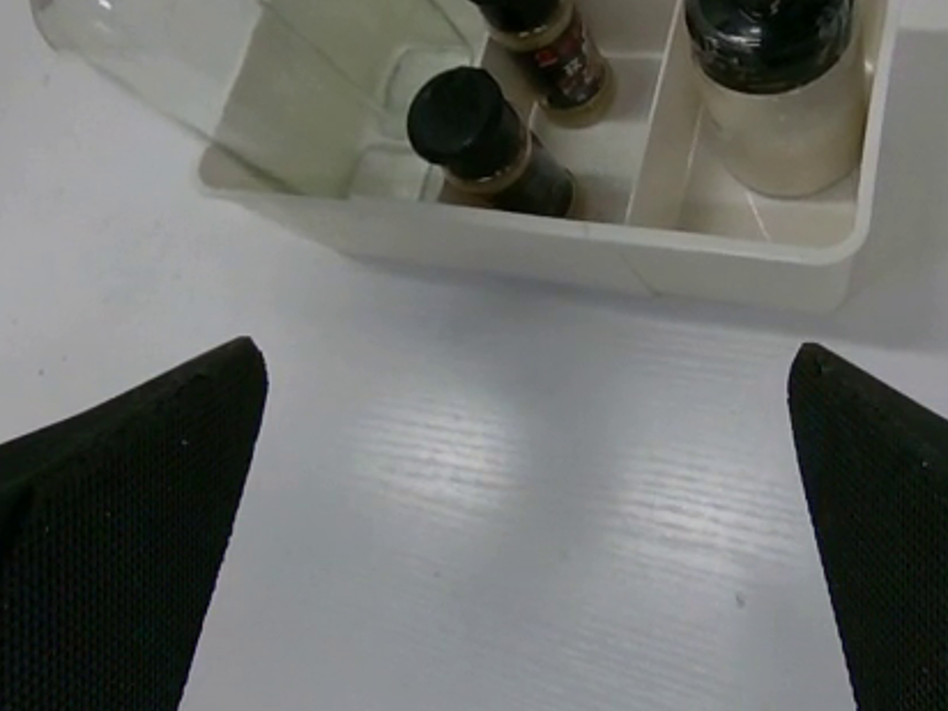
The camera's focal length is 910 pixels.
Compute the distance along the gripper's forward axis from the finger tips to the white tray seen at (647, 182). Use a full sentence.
For the fingertips to be even with the white tray seen at (647, 182), the arm must advance 17.3 cm.

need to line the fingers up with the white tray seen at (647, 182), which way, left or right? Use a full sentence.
In the photo, the white tray seen at (647, 182) is found to the right of the gripper.

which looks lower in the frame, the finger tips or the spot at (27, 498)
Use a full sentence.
The spot at (27, 498) is lower in the frame.

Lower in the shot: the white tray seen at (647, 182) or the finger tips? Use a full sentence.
The finger tips are lower in the shot.

